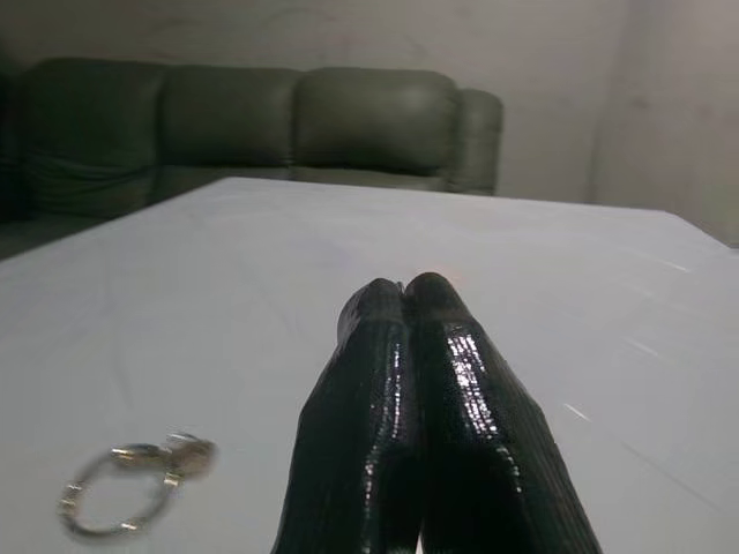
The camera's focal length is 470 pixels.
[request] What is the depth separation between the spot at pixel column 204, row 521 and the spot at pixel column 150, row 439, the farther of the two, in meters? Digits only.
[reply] 0.041
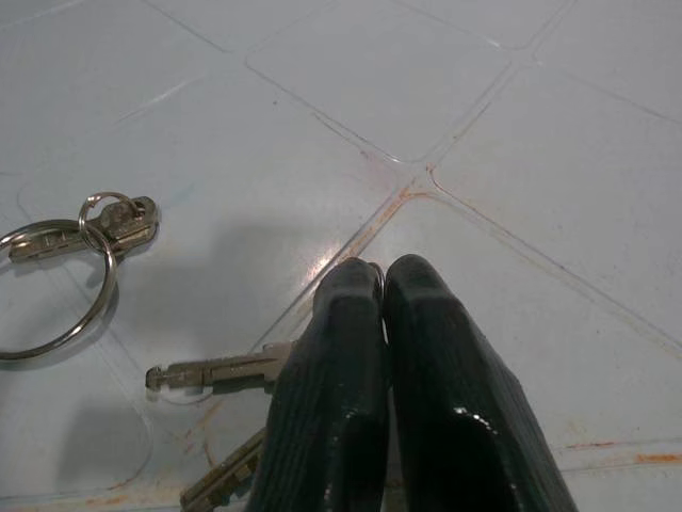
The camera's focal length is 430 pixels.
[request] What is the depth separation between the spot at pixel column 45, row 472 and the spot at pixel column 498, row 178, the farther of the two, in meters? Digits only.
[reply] 0.056
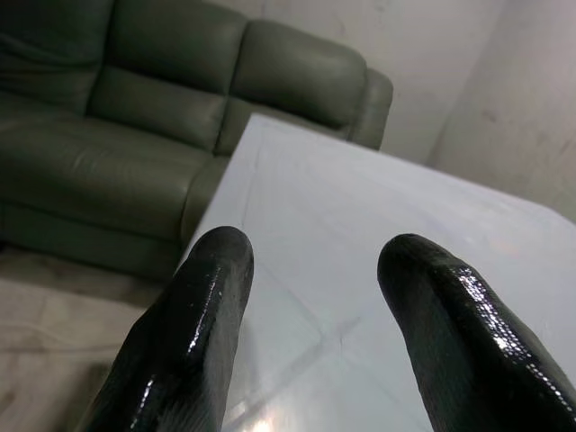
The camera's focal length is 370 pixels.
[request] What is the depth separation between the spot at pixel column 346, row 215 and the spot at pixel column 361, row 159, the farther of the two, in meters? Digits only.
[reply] 0.305
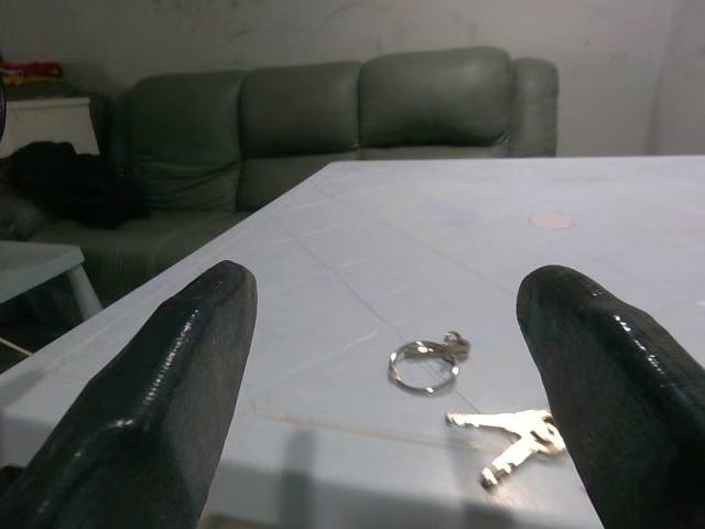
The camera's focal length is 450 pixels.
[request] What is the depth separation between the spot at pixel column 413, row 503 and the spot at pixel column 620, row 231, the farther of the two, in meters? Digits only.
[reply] 0.283
